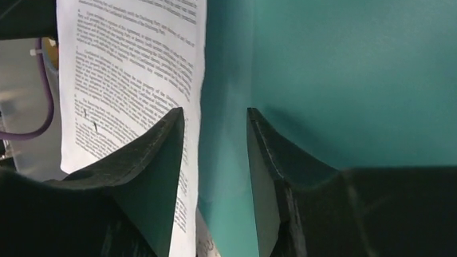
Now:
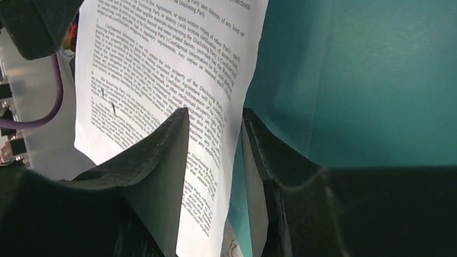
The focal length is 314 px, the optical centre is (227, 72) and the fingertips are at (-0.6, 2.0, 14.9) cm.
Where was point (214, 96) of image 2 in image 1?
[178, 102]
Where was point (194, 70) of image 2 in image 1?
[160, 82]
